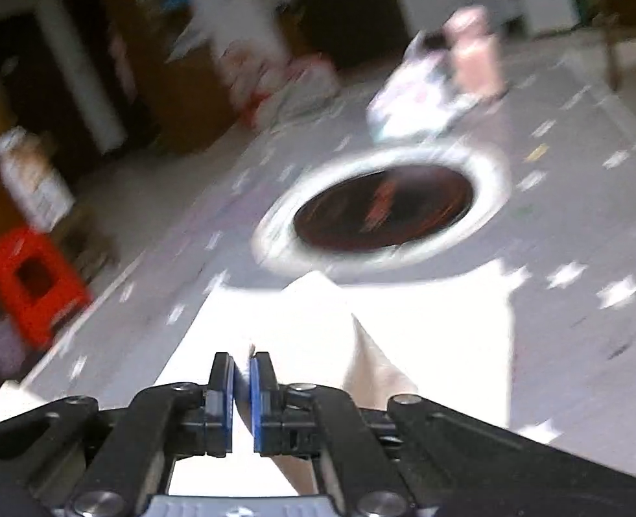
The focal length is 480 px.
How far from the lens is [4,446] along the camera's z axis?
6.4cm

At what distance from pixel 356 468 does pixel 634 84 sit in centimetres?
308.7

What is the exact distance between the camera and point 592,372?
0.887 feet

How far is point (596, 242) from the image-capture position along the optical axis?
371 mm

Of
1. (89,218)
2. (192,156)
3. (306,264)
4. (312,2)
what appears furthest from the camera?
(312,2)

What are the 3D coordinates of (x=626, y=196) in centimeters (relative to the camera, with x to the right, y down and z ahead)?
(31.2, -5.8, 40.7)

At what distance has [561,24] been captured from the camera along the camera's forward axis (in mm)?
3557

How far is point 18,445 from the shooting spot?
0.217 ft

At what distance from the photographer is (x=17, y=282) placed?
69.17 inches

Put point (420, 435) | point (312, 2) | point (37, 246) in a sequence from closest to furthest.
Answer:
point (420, 435), point (37, 246), point (312, 2)

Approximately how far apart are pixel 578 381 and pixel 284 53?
4.341 meters

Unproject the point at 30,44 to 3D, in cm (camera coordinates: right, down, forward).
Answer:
(-282.7, -218.7, 387.0)

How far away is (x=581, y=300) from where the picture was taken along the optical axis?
12.80 inches

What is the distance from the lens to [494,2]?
389.9 centimetres

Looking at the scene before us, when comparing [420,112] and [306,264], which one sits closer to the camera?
[306,264]

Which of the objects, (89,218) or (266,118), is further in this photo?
(266,118)

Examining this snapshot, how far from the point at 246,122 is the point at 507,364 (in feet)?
13.044

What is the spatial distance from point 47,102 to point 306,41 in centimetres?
266.3

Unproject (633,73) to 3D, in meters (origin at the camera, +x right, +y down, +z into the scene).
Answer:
(2.048, -1.115, 2.402)

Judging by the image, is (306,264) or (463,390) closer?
(463,390)

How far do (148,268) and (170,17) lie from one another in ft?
12.382

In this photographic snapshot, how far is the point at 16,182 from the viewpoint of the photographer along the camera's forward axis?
190.1 centimetres

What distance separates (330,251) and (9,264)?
178.6 cm
